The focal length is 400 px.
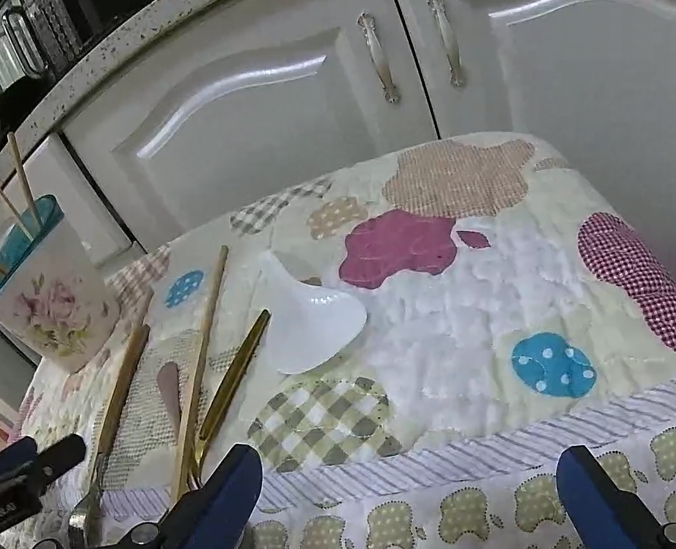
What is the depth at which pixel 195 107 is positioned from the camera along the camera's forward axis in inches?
16.47

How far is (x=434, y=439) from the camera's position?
13.5 centimetres

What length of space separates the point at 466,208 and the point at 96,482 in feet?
0.951

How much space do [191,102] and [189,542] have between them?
1.500 feet

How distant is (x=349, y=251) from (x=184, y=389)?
0.434 ft

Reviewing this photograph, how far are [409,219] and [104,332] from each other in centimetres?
28.7

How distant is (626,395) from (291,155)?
42.2 centimetres

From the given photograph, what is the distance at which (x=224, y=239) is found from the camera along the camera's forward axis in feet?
1.142

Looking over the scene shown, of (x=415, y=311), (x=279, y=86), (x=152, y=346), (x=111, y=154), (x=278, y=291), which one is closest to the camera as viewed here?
(x=415, y=311)

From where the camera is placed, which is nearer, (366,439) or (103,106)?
(366,439)

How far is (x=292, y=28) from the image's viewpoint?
0.359 meters

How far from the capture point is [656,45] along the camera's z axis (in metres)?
0.298

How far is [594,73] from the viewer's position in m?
0.345

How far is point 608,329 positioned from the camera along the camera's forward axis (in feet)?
0.442

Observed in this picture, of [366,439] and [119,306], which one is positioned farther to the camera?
[119,306]

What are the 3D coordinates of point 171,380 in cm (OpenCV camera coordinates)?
(-10.7, 6.2, 23.0)

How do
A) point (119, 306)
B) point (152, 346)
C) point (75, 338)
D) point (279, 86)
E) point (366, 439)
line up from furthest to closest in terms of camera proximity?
point (279, 86) > point (119, 306) > point (75, 338) > point (152, 346) > point (366, 439)

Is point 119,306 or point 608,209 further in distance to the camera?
point 119,306

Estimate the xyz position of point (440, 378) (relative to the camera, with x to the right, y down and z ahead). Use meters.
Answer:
(0.041, 0.042, 0.154)

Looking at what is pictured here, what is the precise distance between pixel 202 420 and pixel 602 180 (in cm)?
52.0

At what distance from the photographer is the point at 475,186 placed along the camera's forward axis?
0.834 ft

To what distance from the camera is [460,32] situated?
34.7 centimetres

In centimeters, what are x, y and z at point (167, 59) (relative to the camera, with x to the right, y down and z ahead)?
(-20.0, -24.9, 37.6)
